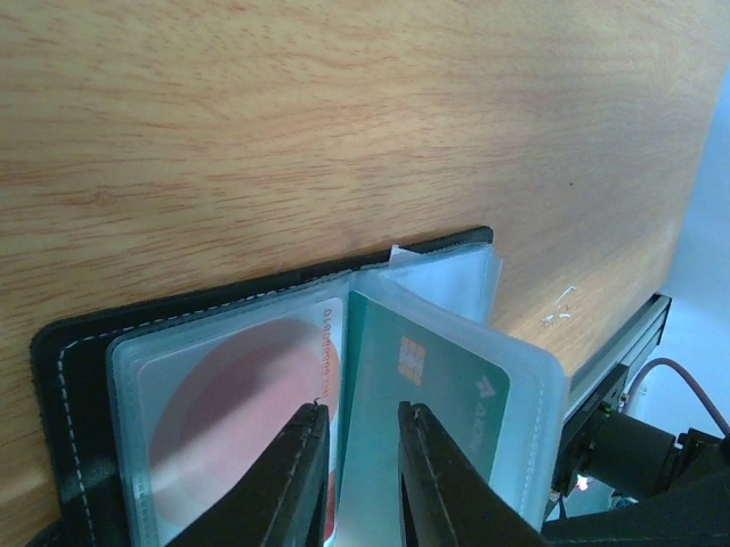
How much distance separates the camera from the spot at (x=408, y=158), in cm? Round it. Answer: Depth: 14 centimetres.
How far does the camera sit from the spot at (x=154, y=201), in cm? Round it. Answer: Somewhere near 9 centimetres.
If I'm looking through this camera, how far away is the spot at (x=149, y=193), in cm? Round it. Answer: That's 9 centimetres.
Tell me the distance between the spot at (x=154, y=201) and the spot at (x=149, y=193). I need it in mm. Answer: They're about 2 millimetres apart.
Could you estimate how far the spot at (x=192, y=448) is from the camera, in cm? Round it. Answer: 10 centimetres from the camera.
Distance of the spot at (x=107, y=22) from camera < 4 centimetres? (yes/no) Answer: no
